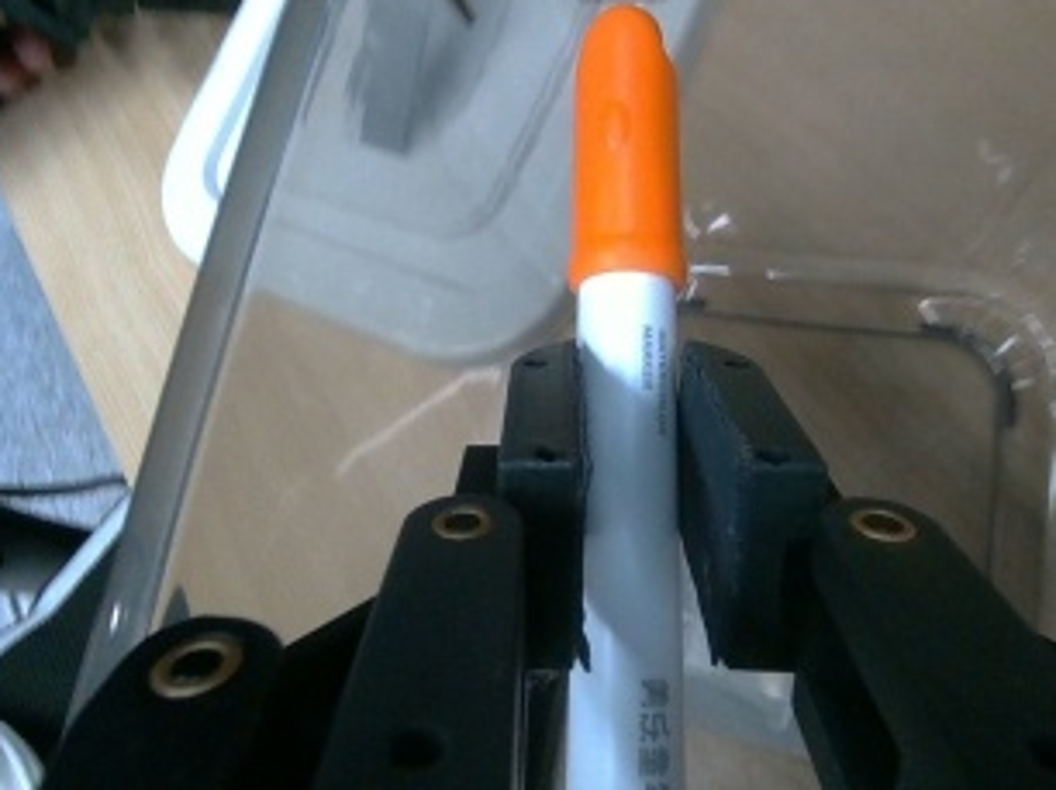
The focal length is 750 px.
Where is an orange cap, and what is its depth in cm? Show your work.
Location: (626, 153)
Opposite edges: (574, 146), (678, 146)
Size in pixels = 678 − 574 = 104 px
Actual size ≈ 1.4 cm
Distance from the camera = focal length × actual size ÷ size in pixels = 750 × 1.4 ÷ 104 = 10.1 cm
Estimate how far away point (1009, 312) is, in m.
0.195
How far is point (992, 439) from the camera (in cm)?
18.9
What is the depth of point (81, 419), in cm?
108.6
